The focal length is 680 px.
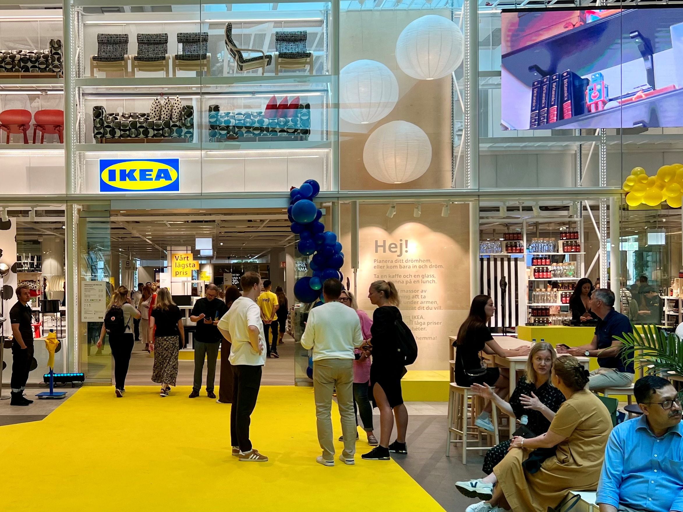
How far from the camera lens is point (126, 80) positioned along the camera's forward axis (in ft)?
32.0

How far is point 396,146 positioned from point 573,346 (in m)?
3.39

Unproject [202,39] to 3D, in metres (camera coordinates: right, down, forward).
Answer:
(-1.98, -3.09, 9.73)

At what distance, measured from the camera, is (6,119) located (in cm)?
972

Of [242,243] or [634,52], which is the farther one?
[242,243]

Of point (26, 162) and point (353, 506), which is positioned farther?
point (26, 162)

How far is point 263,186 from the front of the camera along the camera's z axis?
31.4 ft

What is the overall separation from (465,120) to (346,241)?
7.49ft

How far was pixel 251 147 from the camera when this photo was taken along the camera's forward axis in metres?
9.55

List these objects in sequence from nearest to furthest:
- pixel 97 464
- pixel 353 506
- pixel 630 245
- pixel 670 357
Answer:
pixel 670 357 < pixel 353 506 < pixel 97 464 < pixel 630 245

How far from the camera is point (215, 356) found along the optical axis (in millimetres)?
8430

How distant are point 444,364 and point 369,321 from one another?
2998mm

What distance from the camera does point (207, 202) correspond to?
952 centimetres

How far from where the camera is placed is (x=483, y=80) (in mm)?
9141

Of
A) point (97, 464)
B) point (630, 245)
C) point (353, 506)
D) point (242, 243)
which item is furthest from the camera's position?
point (242, 243)

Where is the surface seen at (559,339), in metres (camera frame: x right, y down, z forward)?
(2.66, 1.02, 8.34)

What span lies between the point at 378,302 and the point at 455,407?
3.91 feet

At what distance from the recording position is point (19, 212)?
9.52 m

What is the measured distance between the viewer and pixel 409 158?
29.7ft

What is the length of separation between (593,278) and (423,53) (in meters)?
5.34

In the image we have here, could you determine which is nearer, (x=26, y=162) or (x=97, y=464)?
(x=97, y=464)

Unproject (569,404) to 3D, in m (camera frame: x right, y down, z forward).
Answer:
(1.21, 0.79, 3.62)

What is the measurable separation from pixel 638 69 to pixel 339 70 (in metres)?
3.97
